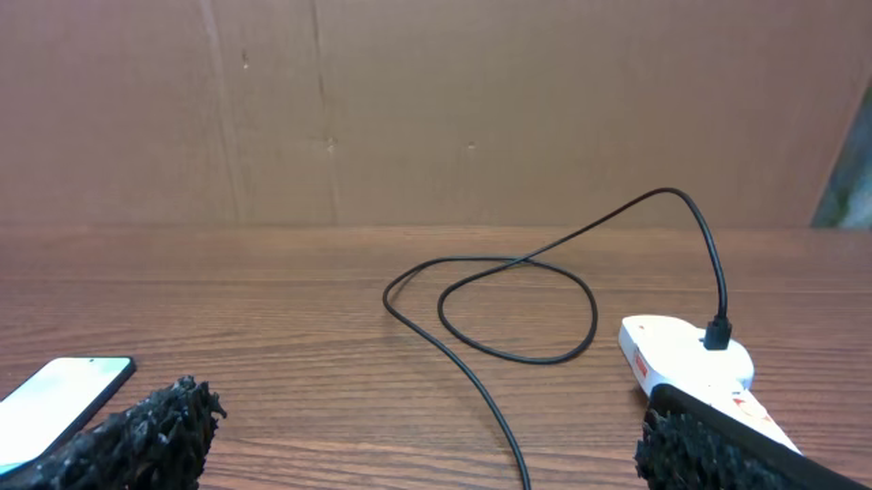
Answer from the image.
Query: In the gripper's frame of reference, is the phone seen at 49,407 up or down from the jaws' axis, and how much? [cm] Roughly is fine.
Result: down by 18
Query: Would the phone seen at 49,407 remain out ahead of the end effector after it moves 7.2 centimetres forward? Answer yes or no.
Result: yes
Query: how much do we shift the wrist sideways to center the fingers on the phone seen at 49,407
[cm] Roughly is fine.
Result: left by 29
